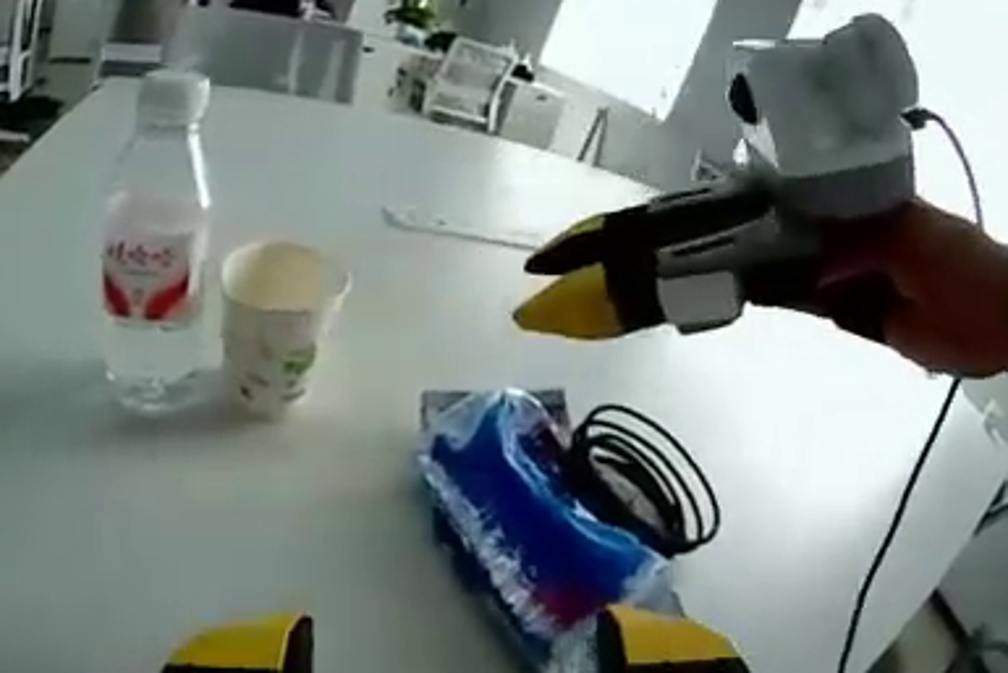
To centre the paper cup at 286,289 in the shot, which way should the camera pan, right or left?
left
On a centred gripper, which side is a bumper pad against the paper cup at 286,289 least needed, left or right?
right
